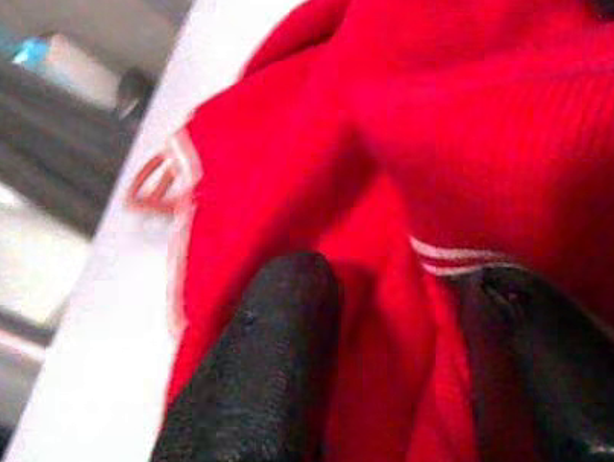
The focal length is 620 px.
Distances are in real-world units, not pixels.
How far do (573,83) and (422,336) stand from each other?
0.054 meters

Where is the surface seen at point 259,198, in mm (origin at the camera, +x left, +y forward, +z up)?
(9, 118, 6)

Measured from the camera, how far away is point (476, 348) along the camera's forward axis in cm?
8.0

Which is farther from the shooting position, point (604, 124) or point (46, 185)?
point (46, 185)

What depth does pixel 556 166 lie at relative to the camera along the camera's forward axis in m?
0.063

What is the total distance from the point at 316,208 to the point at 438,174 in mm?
38

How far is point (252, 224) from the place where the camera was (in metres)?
0.114

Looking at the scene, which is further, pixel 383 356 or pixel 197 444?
pixel 383 356

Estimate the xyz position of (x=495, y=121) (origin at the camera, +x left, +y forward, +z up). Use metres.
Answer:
(-0.022, 0.069, 0.012)

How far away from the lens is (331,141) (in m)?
0.115

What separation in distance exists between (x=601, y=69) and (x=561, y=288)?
0.090 ft

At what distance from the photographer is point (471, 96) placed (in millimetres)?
73

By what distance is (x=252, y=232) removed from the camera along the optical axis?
11.3cm

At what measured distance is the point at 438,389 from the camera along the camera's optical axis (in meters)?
0.097

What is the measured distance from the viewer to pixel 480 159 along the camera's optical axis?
72 mm

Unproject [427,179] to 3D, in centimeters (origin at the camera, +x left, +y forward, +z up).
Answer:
(-1.7, 8.6, 0.7)

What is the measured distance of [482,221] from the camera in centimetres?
8.0

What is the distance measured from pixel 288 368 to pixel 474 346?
0.028 metres

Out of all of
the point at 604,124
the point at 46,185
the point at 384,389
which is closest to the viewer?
the point at 604,124

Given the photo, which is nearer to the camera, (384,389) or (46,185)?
(384,389)

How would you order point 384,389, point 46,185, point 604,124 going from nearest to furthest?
point 604,124 → point 384,389 → point 46,185

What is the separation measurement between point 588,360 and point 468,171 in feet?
0.085

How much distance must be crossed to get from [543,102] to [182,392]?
0.049 m
